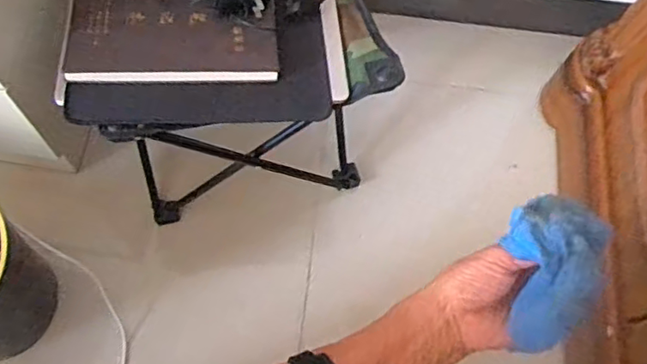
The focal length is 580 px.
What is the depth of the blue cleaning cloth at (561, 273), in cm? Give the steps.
Edges: (549, 194), (549, 350)
Physical size ~ 12.4 cm
Size in pixels = 350 - 194 = 156 px
Distance = focal length * physical size / size in pixels = 580 * 12.4 / 156 = 46.1 cm
